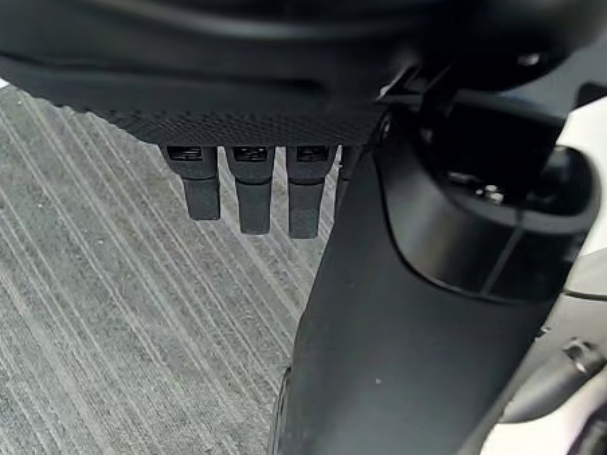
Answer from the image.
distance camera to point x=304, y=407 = 8.6 cm
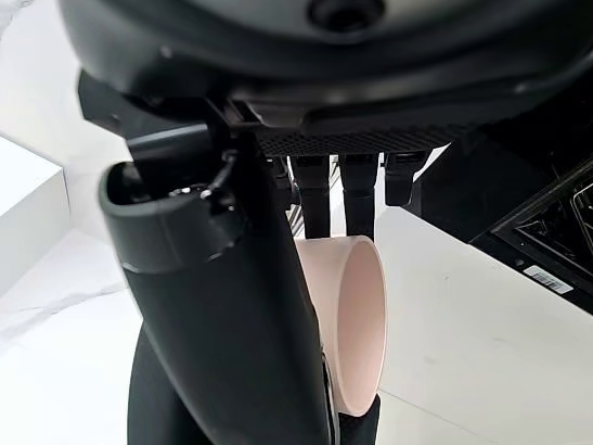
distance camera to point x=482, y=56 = 5.2 cm
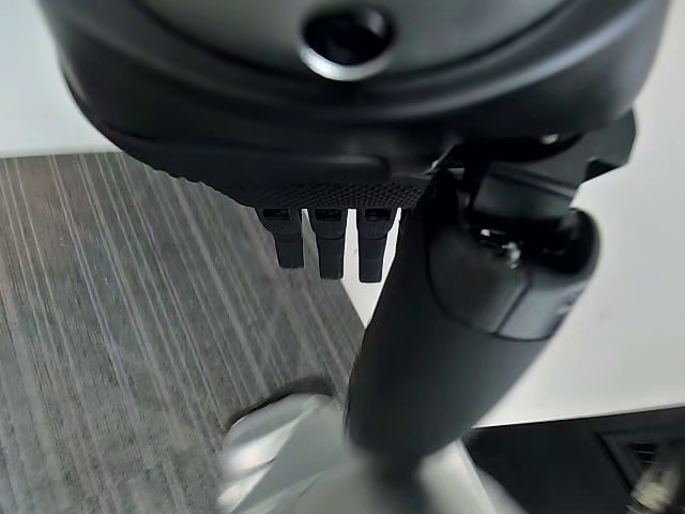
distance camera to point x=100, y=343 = 53.4 cm
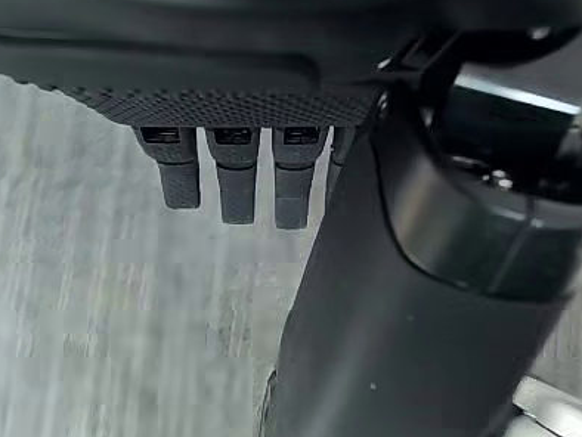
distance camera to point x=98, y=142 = 63.2 cm
